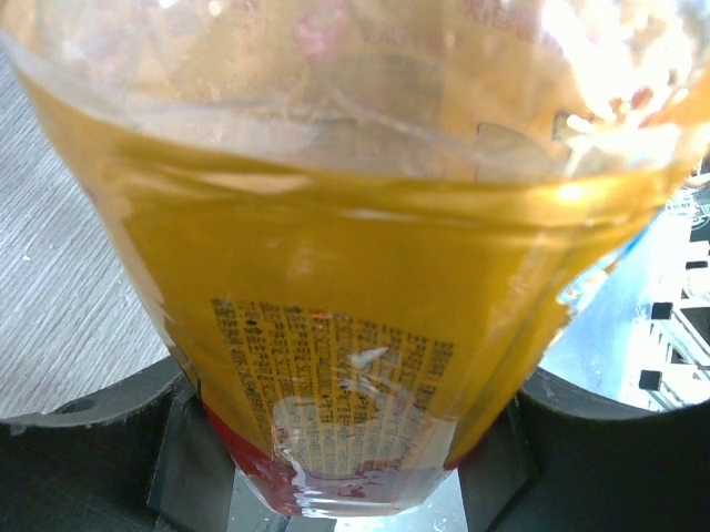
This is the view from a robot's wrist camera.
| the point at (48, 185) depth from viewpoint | 255 mm. |
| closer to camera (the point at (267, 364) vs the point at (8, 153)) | The point at (267, 364). |
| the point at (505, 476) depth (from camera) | 83 mm. |
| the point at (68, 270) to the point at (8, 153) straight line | 73 mm. |
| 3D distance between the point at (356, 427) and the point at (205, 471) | 47 mm. |
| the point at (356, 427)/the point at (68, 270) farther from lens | The point at (68, 270). |
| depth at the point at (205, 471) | 100 mm. |
